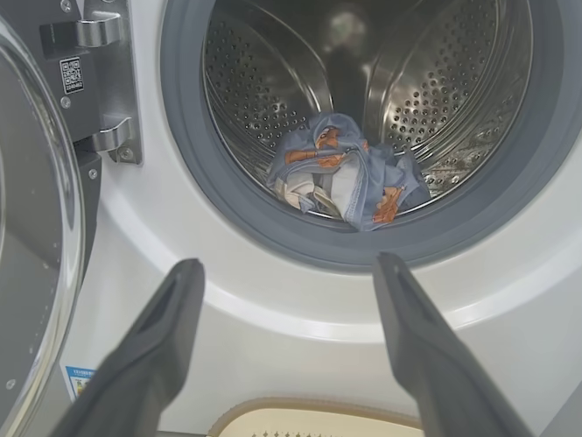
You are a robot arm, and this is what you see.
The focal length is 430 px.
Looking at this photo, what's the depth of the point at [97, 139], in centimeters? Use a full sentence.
The point at [97, 139] sits 29.2 cm from the camera.
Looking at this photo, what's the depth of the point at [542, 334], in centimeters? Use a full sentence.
The point at [542, 334] sits 41.7 cm from the camera.
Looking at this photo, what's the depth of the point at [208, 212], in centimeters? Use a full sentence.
The point at [208, 212] sits 36.8 cm from the camera.
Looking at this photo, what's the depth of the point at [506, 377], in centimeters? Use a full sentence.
The point at [506, 377] sits 45.4 cm from the camera.
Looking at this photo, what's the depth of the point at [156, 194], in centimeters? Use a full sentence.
The point at [156, 194] sits 35.8 cm from the camera.
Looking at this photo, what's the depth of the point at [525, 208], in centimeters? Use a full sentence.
The point at [525, 208] sits 36.2 cm from the camera.
